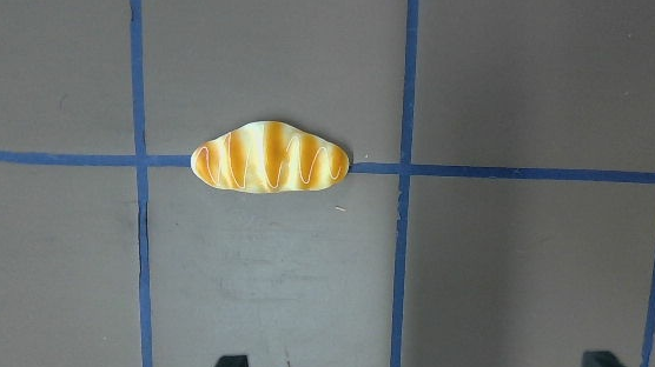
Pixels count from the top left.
Prompt: What's the forward offset of the toy bread roll from the fingertips along the tool axis? [centimetres] Tell me briefly.
Response: The toy bread roll: 34.0 cm.

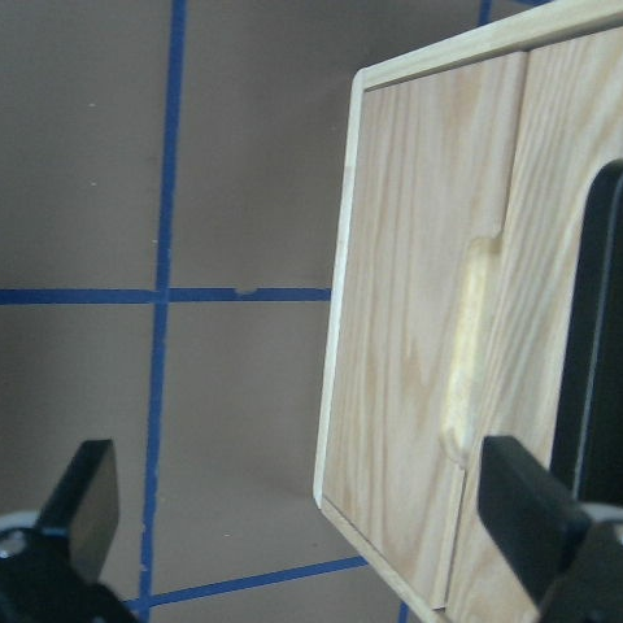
Prompt: What's the forward offset of the handle seen at <613, 326> from the fingertips along the tool axis? [centimetres] Tell me briefly.
Response: The handle seen at <613, 326>: 6.3 cm.

